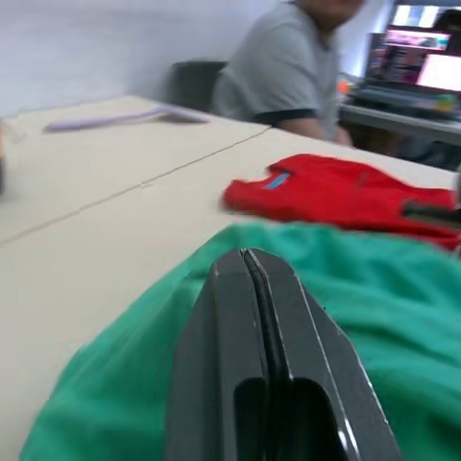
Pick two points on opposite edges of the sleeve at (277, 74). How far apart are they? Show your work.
Real size: about 15.2 cm
Edges: (250, 78), (312, 71)
Size in pixels = sqrt((312 - 250)^2 + (78 - 71)^2) = 62 px
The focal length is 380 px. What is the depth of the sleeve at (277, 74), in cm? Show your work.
Distance = focal length * real size / size in pixels = 380 * 15.2 / 62 = 93.2 cm
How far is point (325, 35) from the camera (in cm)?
97.0
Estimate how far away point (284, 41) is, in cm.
91.3
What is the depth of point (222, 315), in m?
0.067
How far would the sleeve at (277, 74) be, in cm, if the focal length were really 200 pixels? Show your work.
Distance = focal length * real size / size in pixels = 200 * 15.2 / 62 = 49.0 cm
